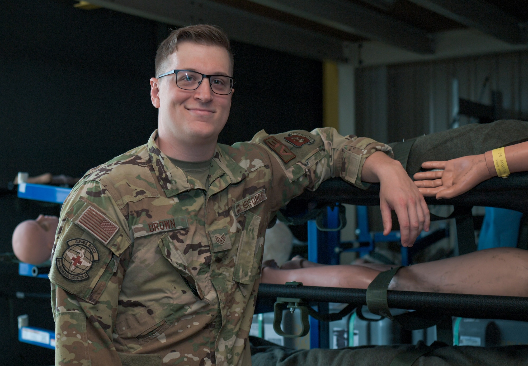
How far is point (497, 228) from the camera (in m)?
2.861
